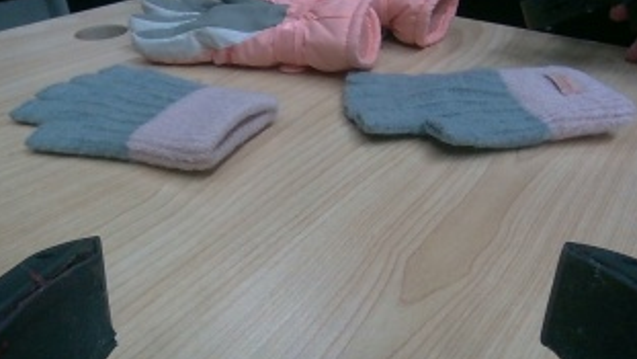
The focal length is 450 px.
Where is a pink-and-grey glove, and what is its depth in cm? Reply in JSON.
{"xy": [193, 29], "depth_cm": 33.6}
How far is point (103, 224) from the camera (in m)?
0.202
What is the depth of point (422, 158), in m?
0.241
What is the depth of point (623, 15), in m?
0.355
